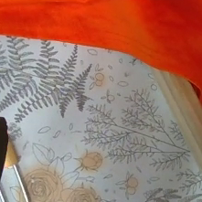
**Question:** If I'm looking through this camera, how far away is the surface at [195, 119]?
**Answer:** ~34.7 centimetres

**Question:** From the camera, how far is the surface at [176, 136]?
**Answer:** ~39.6 centimetres

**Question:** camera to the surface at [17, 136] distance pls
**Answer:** ~39.2 centimetres

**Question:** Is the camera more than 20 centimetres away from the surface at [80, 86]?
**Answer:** Yes

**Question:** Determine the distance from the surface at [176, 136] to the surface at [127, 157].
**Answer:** ~5.3 centimetres

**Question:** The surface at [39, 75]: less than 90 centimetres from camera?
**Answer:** Yes

